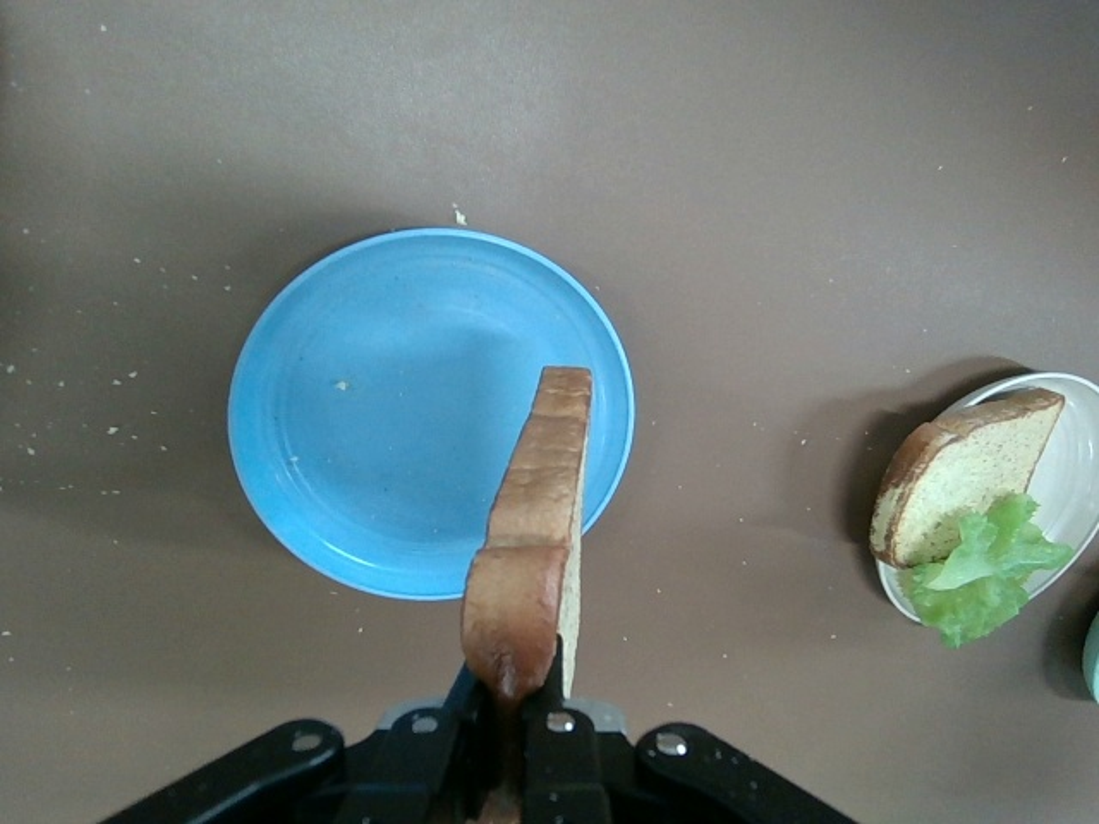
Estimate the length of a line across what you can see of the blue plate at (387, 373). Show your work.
Actual span ≈ 19.3 cm
Edges: (251, 500), (606, 314)
Apparent span = sqrt((606 - 251)^2 + (500 - 314)^2) = 401 px
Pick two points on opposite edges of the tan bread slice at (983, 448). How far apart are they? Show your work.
Actual span ≈ 15.5 cm
Edges: (871, 542), (1053, 391)
Apparent span = sqrt((1053 - 871)^2 + (542 - 391)^2) = 236 px
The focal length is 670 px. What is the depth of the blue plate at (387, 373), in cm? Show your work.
Distance from the camera = focal length * actual span / apparent span = 670 * 19.3 / 401 = 32.2 cm
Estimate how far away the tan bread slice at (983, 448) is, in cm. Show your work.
Distance from the camera = focal length * actual span / apparent span = 670 * 15.5 / 236 = 44.0 cm
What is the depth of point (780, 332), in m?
0.386
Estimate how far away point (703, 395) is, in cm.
38.9
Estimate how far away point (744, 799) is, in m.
0.095
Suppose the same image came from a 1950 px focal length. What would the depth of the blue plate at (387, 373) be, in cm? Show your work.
Distance from the camera = focal length * actual span / apparent span = 1950 * 19.3 / 401 = 93.9 cm
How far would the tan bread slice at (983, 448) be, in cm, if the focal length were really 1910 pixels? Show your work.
Distance from the camera = focal length * actual span / apparent span = 1910 * 15.5 / 236 = 125.4 cm
